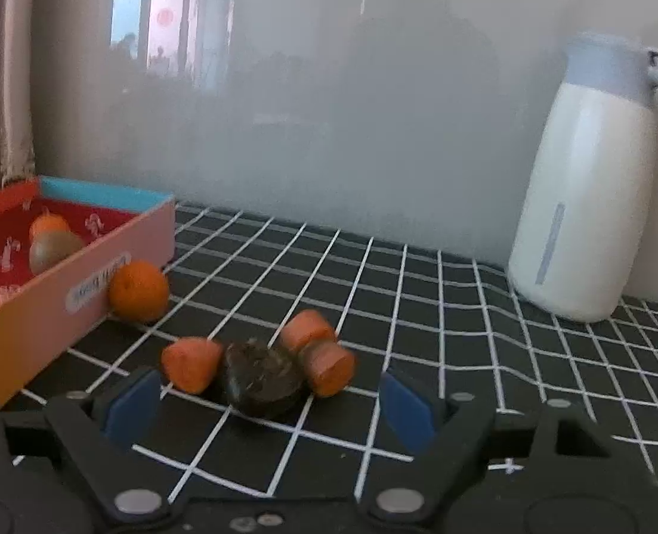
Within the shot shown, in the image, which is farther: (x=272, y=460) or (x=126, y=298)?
(x=126, y=298)

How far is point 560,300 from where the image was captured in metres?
0.38

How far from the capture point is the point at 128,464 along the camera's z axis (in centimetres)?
6.1

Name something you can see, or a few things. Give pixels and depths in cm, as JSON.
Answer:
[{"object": "colourful cardboard box", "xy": [42, 309], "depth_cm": 21.6}, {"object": "dark lumpy fruit", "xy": [262, 378], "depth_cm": 22.6}, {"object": "brown kiwi", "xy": [53, 250], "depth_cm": 27.7}, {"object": "pale blue lid", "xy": [607, 67], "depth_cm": 30.9}, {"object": "white grid", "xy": [550, 390], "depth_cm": 28.4}]

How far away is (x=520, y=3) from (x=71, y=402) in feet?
1.76

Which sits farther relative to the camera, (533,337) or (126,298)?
(533,337)

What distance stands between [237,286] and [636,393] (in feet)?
1.14

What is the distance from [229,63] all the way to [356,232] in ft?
0.87

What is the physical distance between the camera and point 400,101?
1.568 ft

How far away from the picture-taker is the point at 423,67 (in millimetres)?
458

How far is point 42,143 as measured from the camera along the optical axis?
2.007 feet

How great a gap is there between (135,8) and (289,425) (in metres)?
0.58

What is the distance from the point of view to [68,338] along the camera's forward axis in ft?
0.81

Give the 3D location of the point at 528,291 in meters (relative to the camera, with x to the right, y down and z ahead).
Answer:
(0.196, 0.024, 0.404)

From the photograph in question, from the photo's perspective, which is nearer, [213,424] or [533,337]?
[213,424]

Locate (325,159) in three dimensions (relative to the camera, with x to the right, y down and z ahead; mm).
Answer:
(-3, -128, 521)

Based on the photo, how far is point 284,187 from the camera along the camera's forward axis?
544mm

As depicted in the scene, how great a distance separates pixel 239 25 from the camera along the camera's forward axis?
0.49 meters
